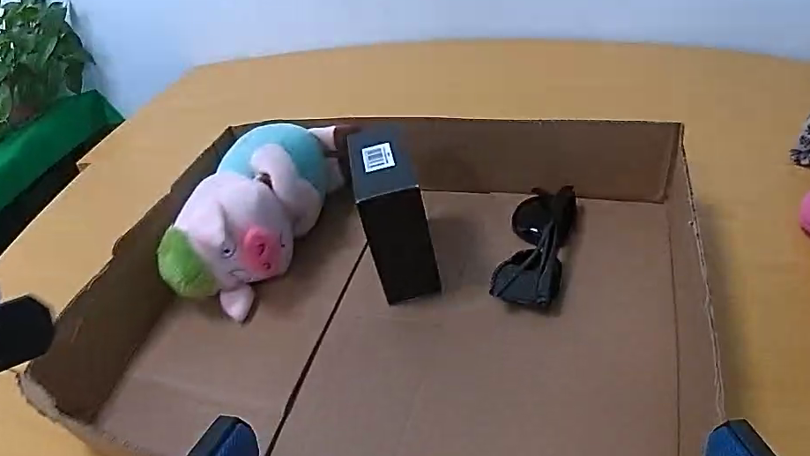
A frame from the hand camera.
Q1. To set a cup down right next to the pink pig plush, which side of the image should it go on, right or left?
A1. Left.

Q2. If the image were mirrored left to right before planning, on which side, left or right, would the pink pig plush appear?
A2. Right.

